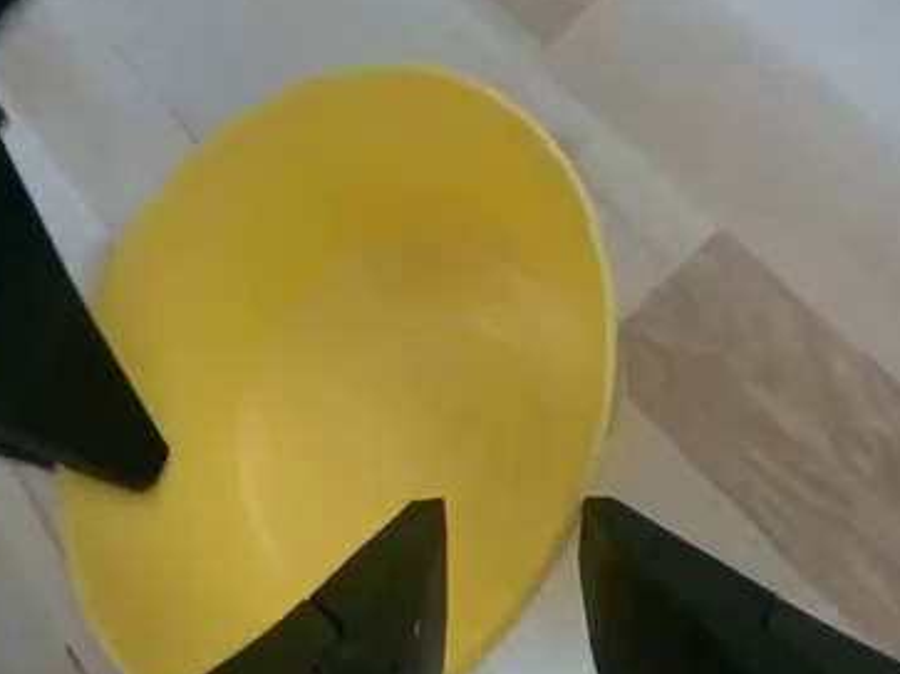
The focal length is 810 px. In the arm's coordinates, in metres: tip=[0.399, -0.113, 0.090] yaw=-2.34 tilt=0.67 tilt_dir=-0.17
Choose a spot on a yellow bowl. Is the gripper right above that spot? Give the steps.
Yellow bowl: pixel (355, 296)
Going straight down, the gripper lands at: (652, 543)
Offset right in the image ~ -0.052 m
Offset up in the image ~ 0.054 m
Image right, in the arm's axes = (cos(yaw), sin(yaw)) = (cos(-2.34), sin(-2.34)) = (-0.696, -0.718)
Image up, in the arm's axes = (-sin(yaw), cos(yaw)) = (0.718, -0.696)
Move = offset right * image right + offset up * image up = -0.052 * (-0.696, -0.718) + 0.054 * (0.718, -0.696) = (0.075, 0.000) m
Target = tip + move = (0.399, -0.113) + (0.075, 0.000) = (0.474, -0.113) m
Distance to move = sqrt(0.075**2 + 0.000**2) = 0.075 m
Lined up (within 0.02 m)? 0.075 >= 0.02, so no
